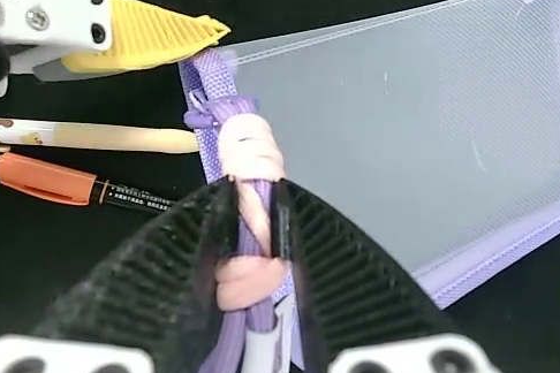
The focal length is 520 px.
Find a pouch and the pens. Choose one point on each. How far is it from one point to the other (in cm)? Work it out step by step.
Pouch: at (418, 111), depth ≈ 25.2 cm
Pens: at (44, 175), depth ≈ 22.1 cm
Difference in the image plane ≈ 16.8 cm
Depth difference = 25.2 − 22.1 = 3.1 cm
Straight-line distance = √(difference in the image plane² + depth difference²) = √(16.8² + 3.1²) = 17.1 cm
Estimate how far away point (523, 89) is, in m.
0.272
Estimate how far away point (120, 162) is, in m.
0.236
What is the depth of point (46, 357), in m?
0.074
